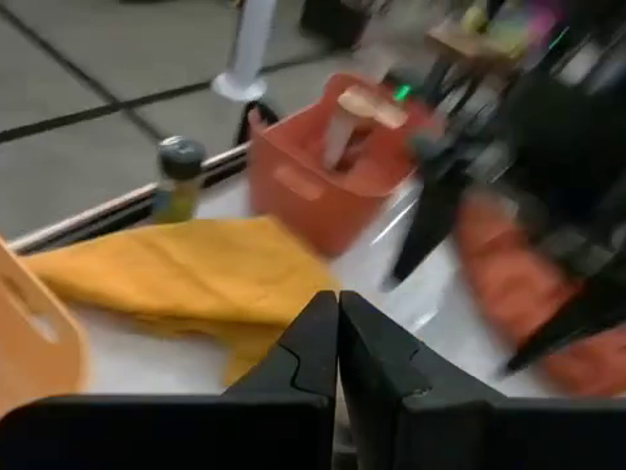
Q1. Need depth of the point at <553, 179> from the camera. Answer in inches. Number only.
A1. 8.9

Q2. Ranking the point at <586, 298> and the point at <352, 235> by distance from the camera, which comes out farther?
A2. point at <352, 235>

Q3. Checking: how far is the point at <352, 235> from the point at <110, 192>? Answer in inches. Number only.
A3. 58.6

Q4. distance from camera to the point at <564, 148>? Answer in inches. Number only.
A4. 8.2

Q5. Between the point at <470, 266> and the point at <110, 192>, which is further from where the shot was taken?
A5. point at <110, 192>

Q6. How distant is the point at <586, 298> from the point at <470, 266>? Answer in inches. Number only.
A6. 15.0

Q7. What's the depth of the point at <234, 239> in this frame? Answer in inches. Number only.
A7. 16.9

Q8. If you measured straight from the point at <564, 148> to the point at <234, 239> with a ruler, what would you get? Answer in inches. Number only.
A8. 11.9

